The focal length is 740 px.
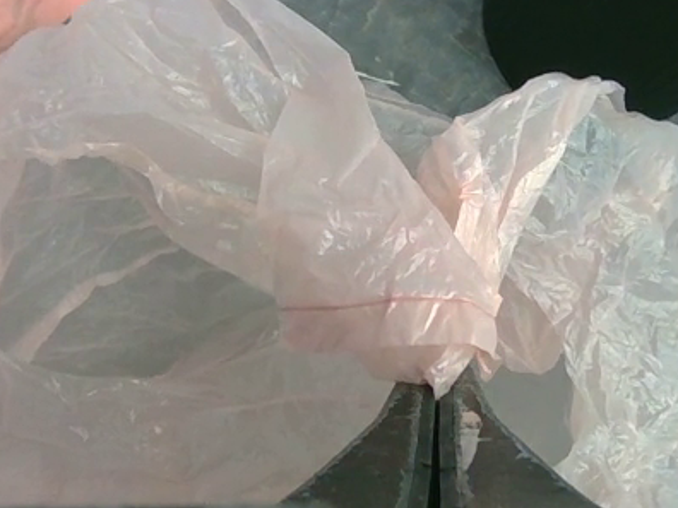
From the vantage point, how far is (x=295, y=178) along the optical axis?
0.482ft

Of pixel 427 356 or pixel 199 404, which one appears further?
pixel 199 404

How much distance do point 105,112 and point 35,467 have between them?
93mm

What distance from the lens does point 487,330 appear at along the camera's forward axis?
13.7 cm

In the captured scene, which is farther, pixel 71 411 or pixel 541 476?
pixel 71 411

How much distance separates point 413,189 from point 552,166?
0.120 ft

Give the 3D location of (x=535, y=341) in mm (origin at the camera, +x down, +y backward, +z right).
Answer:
(22, -179, 49)

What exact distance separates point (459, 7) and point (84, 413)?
1.595ft

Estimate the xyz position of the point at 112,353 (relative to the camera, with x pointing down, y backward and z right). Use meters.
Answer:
(0.025, -0.193, -0.055)

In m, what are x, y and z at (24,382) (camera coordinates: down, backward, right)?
(0.032, -0.192, -0.075)

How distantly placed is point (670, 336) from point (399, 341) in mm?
104

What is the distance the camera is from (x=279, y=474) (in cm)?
18.0

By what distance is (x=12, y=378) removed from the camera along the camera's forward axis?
0.192 metres

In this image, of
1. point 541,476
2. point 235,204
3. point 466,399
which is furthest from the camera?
point 235,204

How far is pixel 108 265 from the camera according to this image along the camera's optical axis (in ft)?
0.615

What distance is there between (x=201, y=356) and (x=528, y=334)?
0.082m

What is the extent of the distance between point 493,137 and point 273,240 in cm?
5.0

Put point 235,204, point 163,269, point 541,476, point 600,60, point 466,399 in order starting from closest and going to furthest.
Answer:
point 541,476 → point 466,399 → point 235,204 → point 163,269 → point 600,60

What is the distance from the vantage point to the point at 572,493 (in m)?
0.078

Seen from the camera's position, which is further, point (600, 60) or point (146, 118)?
point (600, 60)

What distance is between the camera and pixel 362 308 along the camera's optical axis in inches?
5.42

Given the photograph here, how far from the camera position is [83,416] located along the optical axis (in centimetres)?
19.4

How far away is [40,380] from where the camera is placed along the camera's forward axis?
0.191 metres
